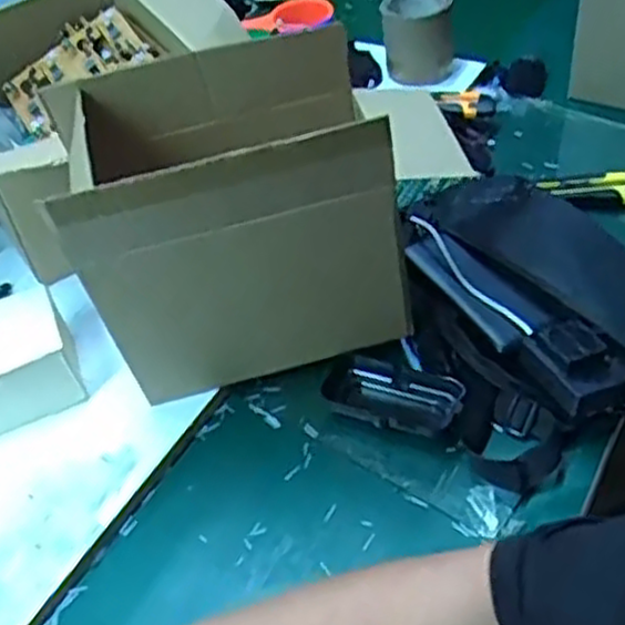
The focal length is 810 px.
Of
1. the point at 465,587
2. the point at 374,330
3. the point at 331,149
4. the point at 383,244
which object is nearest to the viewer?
the point at 465,587

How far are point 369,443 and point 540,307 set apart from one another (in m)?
0.179

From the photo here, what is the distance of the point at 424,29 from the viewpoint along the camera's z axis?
92.1cm

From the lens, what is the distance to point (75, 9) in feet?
2.663

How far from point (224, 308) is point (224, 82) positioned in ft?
0.552

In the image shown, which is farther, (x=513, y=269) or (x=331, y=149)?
(x=513, y=269)

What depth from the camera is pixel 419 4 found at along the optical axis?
92.5 centimetres

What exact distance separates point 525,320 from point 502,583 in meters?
0.281

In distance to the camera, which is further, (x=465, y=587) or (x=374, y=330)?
(x=374, y=330)

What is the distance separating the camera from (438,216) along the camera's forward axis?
2.513ft

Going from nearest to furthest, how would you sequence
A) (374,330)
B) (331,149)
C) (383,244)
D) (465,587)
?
(465,587) → (331,149) → (383,244) → (374,330)

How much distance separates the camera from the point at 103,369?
71.7 cm

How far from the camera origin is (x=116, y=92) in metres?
0.595

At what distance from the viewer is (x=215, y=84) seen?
60.6 centimetres

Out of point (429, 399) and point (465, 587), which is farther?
point (429, 399)

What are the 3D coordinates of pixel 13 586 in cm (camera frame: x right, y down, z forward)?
(-20.1, 18.5, 56.3)

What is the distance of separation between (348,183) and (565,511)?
0.923 ft

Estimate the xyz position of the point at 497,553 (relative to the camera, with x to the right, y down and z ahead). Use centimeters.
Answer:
(10.0, 13.1, 43.9)

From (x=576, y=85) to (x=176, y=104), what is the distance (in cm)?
82.3

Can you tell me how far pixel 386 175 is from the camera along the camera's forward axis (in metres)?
0.541

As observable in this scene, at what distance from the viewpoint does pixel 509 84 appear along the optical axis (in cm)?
93.5

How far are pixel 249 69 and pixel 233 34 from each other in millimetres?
195

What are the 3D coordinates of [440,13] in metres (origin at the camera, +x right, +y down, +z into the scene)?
(0.142, -0.332, 0.894)
